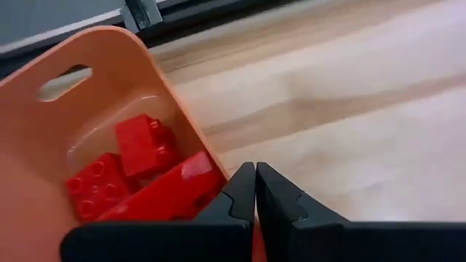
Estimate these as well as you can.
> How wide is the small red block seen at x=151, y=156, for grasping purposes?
0.035 metres wide.
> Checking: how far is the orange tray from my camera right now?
0.159 metres from the camera.
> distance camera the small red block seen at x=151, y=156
I'd say 0.138 metres.
